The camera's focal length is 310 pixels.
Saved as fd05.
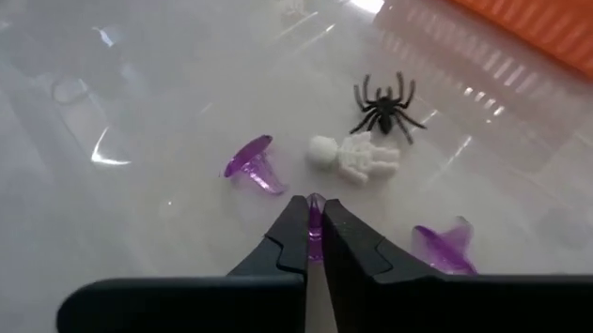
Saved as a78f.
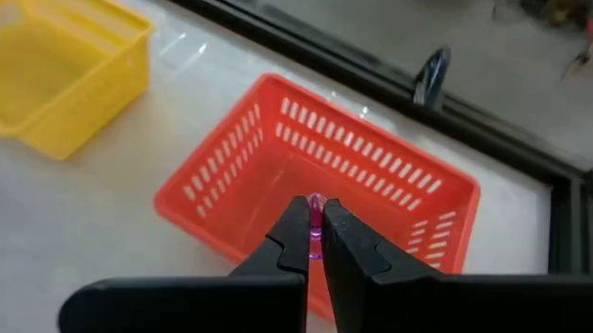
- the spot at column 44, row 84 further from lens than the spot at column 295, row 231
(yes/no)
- yes
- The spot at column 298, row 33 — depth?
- 28.6 centimetres
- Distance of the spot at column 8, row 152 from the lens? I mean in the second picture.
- 20.5 centimetres
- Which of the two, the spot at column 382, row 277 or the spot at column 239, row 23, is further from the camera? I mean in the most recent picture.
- the spot at column 239, row 23
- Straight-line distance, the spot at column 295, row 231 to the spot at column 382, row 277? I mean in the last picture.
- 2.7 centimetres
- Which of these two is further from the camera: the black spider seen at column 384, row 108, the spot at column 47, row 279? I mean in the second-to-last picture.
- the black spider seen at column 384, row 108
